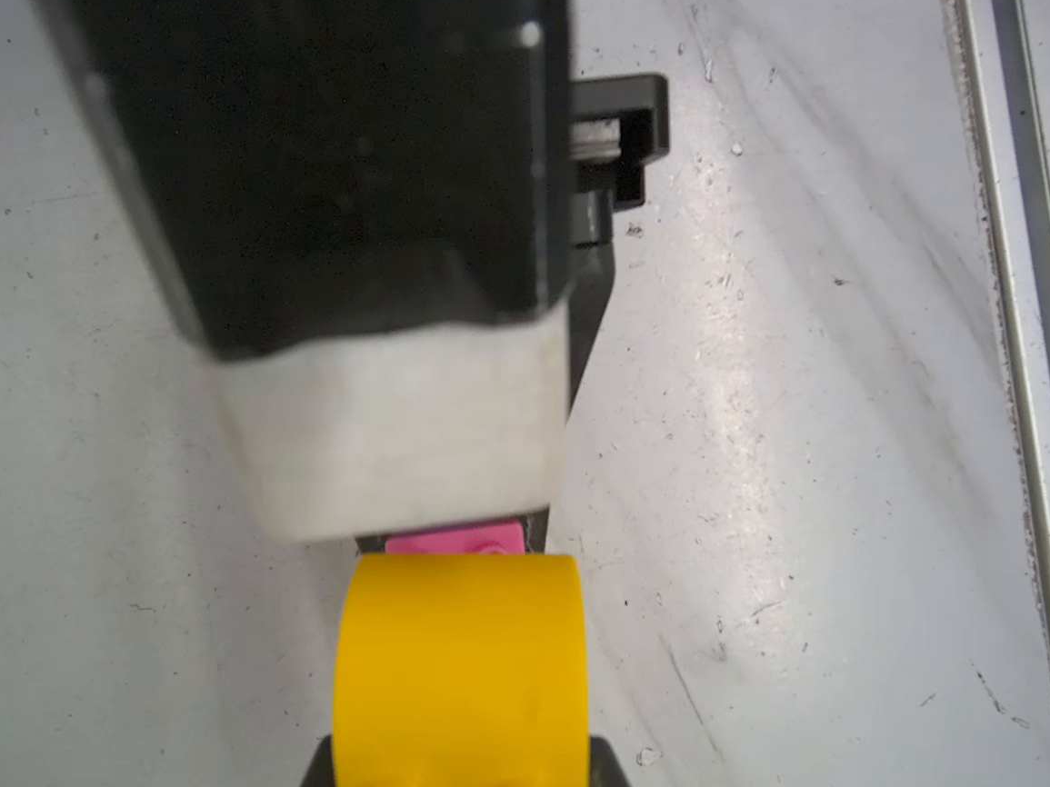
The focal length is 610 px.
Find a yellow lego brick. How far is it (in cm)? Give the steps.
Location: (459, 664)
Endpoints: (334, 758), (587, 758)
Span in the image = 587 - 334 = 253 px
Real span ≈ 3.0 cm
Depth = focal length · real span / span in the image = 610 · 3.0 / 253 = 7.2 cm
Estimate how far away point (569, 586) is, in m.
0.082
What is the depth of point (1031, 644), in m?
0.202
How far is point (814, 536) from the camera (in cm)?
20.0
